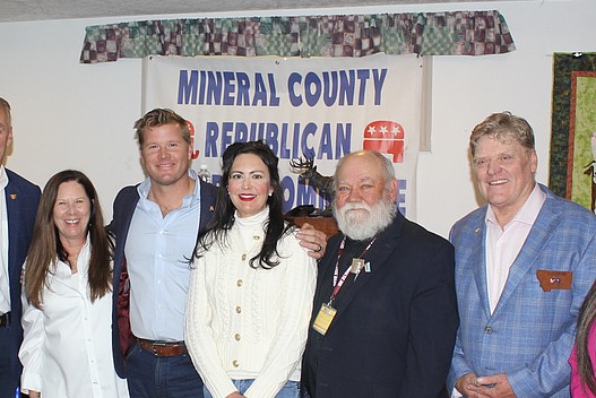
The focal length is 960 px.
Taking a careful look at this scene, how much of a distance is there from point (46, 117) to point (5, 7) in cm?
81

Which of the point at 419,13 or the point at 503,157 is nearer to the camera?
the point at 503,157

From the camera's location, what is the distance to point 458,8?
568cm

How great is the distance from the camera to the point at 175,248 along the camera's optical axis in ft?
10.7

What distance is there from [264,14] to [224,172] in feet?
9.52

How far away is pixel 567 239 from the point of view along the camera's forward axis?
9.71ft

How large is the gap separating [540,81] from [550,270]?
2876 millimetres

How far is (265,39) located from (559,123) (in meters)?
1.75

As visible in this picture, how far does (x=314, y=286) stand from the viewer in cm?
309

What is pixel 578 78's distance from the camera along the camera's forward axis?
5.54 meters

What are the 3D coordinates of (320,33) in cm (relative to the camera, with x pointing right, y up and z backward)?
(12, 98, -577)

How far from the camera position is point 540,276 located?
2935 millimetres

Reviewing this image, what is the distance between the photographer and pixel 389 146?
574cm

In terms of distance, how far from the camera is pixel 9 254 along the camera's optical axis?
353cm

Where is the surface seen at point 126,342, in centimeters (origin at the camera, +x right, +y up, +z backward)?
(-60, -50, -330)

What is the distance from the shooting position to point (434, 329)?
2936 millimetres

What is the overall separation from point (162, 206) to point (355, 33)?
275 cm

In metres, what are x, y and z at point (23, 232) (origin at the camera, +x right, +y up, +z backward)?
(-1.04, -0.13, -3.55)

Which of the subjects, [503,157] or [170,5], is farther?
[170,5]

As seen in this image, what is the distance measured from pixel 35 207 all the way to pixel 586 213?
6.52 feet

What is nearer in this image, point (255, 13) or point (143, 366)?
point (143, 366)
